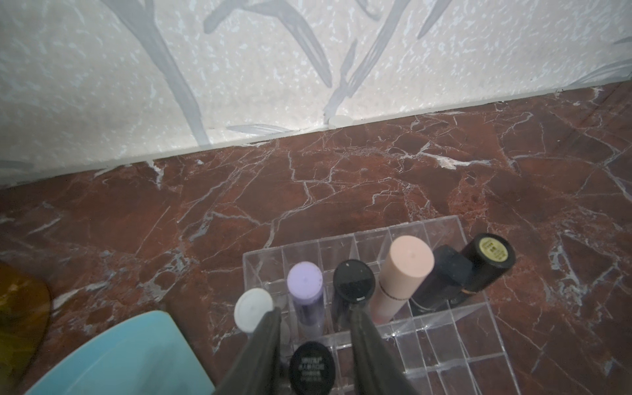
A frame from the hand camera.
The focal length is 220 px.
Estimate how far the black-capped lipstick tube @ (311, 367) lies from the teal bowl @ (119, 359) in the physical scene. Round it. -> 7 in.
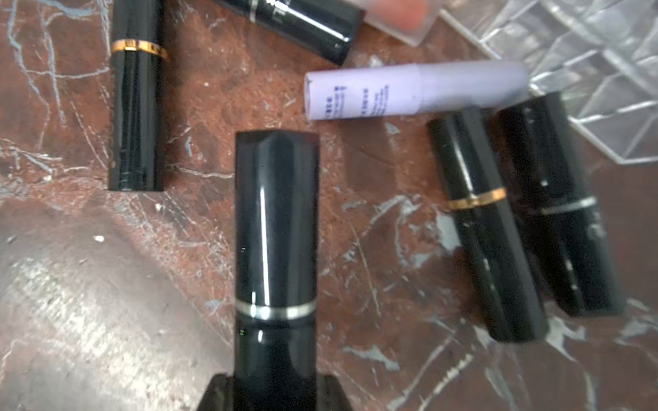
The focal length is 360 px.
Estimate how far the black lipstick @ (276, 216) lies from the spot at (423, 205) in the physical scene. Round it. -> 3 in.
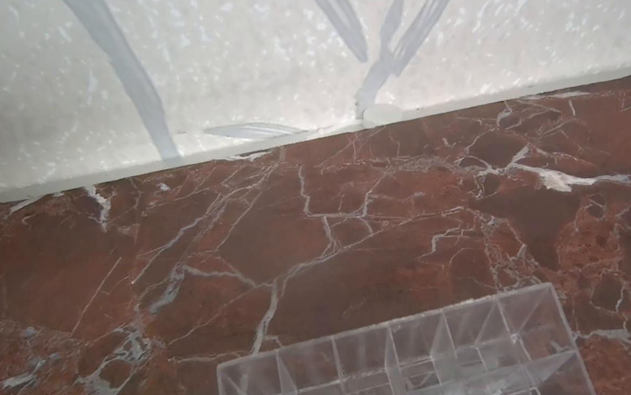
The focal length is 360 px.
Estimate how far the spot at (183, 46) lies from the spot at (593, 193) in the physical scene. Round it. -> 14 in.
